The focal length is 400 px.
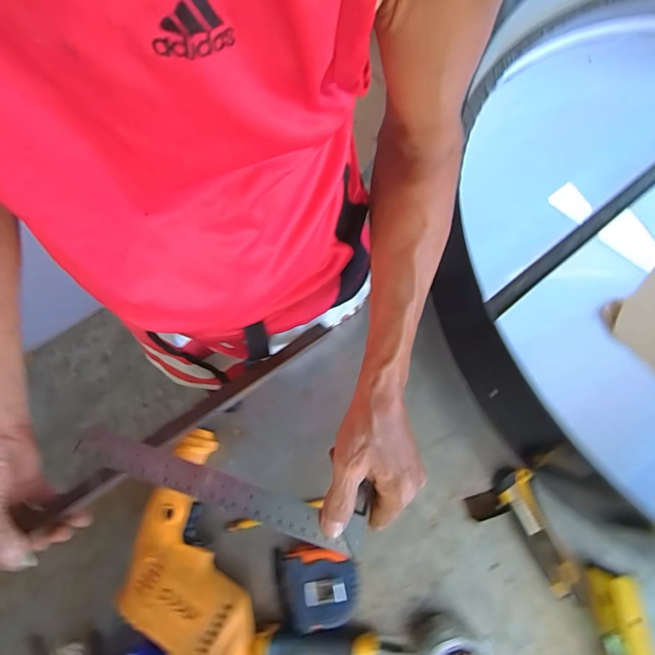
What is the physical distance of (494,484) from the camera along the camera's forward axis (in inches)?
19.31

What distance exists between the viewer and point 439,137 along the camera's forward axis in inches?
12.41

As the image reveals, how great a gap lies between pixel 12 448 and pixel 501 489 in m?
0.52

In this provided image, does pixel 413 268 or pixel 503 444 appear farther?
pixel 503 444

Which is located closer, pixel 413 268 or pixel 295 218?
pixel 295 218

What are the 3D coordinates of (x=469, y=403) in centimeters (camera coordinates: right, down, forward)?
(18.5, 9.9, 52.0)

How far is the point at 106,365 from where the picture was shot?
130.7cm

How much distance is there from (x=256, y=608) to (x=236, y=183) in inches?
17.90

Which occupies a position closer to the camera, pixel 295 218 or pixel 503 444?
pixel 295 218

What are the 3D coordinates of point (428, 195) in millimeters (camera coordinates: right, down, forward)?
(84, -110, 332)

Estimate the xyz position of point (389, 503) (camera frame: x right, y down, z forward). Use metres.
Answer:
(0.050, 0.140, 0.317)

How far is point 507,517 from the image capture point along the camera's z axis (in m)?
0.48

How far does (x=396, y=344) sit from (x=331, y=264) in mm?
102

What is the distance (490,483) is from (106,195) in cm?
49.9

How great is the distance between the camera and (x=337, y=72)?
18.8 centimetres

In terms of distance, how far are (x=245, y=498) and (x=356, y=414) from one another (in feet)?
0.38

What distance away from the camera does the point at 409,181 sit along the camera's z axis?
0.34 metres

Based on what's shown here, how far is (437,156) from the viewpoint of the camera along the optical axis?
320 mm

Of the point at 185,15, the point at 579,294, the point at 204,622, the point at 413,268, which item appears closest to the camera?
the point at 185,15

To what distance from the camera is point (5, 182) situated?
0.20m

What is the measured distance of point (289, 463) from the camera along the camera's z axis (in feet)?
1.68

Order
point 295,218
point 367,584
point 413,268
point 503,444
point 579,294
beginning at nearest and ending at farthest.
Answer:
point 295,218 < point 413,268 < point 367,584 < point 503,444 < point 579,294

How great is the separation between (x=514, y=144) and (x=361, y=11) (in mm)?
1451
